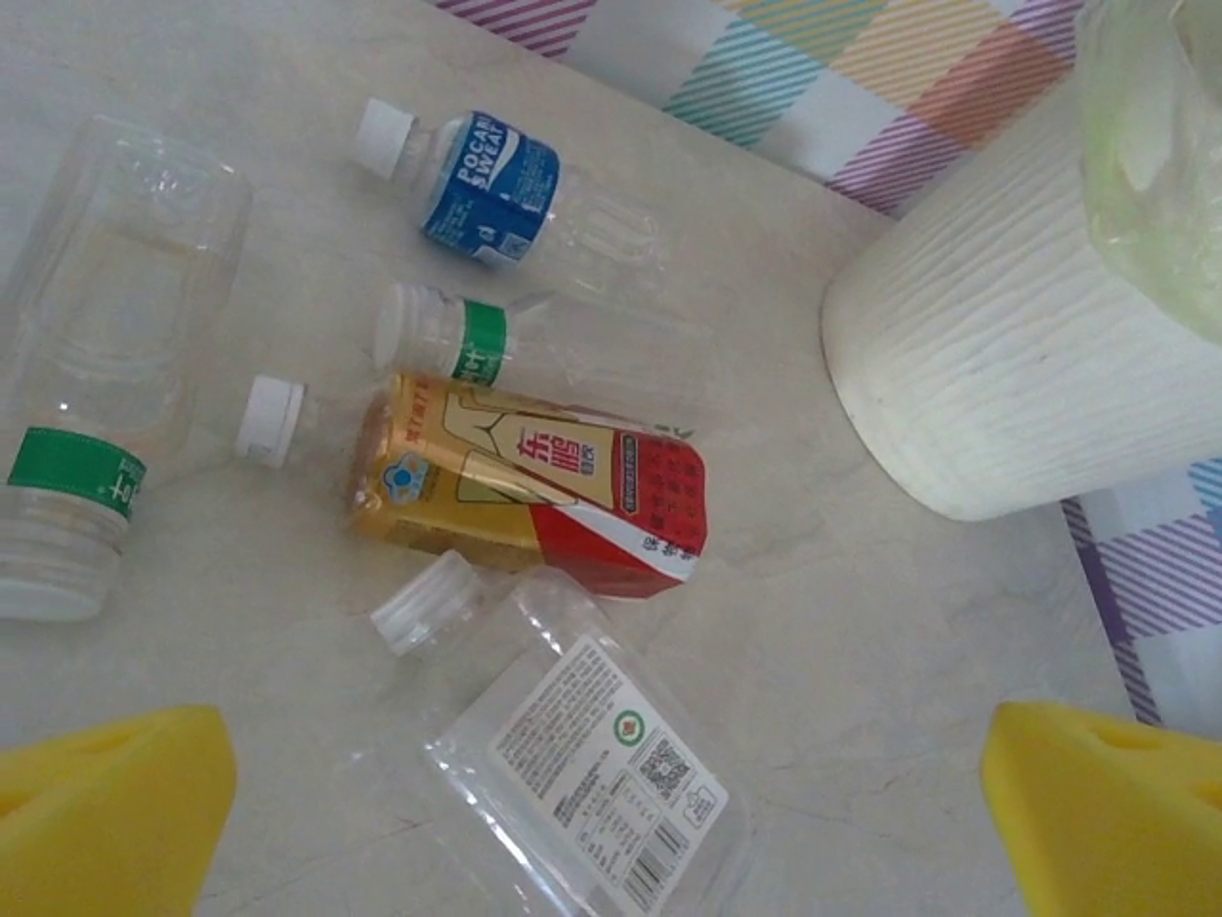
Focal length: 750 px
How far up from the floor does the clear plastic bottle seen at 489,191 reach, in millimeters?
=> 64
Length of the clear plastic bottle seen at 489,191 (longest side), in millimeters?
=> 154
